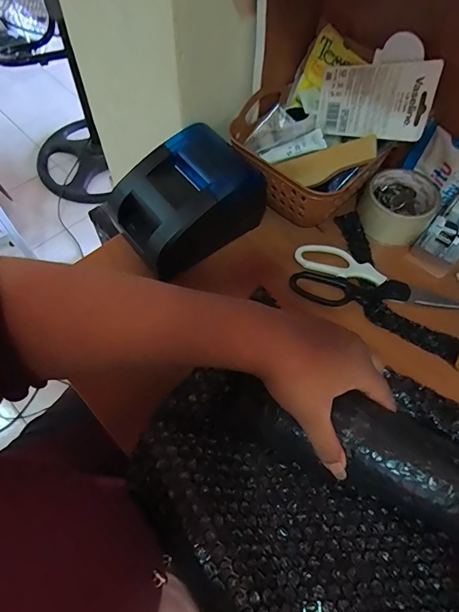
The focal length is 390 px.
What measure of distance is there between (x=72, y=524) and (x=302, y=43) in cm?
53.8

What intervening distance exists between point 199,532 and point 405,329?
0.290 meters

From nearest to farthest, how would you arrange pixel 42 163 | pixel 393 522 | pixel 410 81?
pixel 393 522 → pixel 410 81 → pixel 42 163

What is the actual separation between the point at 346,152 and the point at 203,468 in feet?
1.213

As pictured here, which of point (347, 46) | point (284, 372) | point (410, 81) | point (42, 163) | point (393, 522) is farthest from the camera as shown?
point (42, 163)

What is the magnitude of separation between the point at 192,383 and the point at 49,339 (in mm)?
131

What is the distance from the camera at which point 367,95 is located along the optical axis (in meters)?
0.433

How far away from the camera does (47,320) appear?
258 mm

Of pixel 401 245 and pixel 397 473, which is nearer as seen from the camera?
pixel 397 473

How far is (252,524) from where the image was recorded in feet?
1.059

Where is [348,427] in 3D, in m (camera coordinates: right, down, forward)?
(0.099, 0.101, 0.323)

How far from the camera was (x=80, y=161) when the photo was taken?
147.8 centimetres

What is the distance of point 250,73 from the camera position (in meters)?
0.457

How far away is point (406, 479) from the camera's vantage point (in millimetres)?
304

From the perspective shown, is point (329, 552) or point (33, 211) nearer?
point (329, 552)

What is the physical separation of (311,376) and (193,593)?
7.15 inches

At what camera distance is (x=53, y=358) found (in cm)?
28.7

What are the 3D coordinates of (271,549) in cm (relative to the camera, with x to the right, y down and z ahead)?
(3.5, 20.0, 31.9)

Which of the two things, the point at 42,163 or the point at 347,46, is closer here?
the point at 347,46

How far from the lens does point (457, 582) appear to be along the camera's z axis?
31.1 cm

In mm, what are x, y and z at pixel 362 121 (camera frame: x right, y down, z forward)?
(152, -211, 444)

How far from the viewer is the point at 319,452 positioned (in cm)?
30.9

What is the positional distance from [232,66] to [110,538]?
1.563 ft
